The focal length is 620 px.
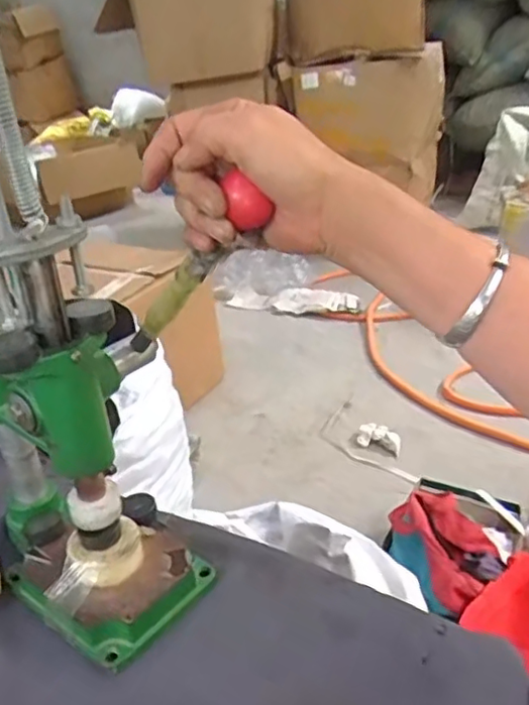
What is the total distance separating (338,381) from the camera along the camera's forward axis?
1715mm

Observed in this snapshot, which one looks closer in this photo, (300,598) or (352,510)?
(300,598)

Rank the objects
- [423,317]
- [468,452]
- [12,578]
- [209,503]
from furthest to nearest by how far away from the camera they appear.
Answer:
1. [468,452]
2. [209,503]
3. [12,578]
4. [423,317]

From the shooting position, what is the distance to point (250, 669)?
1.402 feet

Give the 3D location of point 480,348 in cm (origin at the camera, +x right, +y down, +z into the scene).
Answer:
(11.9, -0.2, 34.8)

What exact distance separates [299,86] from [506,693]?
242.1 centimetres

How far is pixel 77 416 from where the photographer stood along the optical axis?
0.416 metres

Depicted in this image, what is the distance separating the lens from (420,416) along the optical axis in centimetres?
153.3

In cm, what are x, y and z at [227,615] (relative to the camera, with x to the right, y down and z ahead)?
(-2.9, 20.5, 47.0)

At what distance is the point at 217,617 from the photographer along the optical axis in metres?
0.470

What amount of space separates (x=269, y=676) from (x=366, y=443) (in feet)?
3.469

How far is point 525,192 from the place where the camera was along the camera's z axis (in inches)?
82.28

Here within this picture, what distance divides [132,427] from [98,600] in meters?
0.344

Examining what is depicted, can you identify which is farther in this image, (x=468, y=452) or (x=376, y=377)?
(x=376, y=377)

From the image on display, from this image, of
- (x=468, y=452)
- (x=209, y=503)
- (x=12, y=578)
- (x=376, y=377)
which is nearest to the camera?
(x=12, y=578)

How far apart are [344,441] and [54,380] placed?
3.787 ft

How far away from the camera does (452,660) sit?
1.417 ft

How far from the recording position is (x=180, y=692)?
0.414m

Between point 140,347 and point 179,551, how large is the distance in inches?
6.65

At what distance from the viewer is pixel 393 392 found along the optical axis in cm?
165.3

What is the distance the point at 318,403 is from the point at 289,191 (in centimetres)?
134.2

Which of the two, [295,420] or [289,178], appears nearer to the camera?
[289,178]

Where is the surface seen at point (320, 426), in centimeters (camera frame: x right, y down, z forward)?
(14.2, 18.9, 157.6)
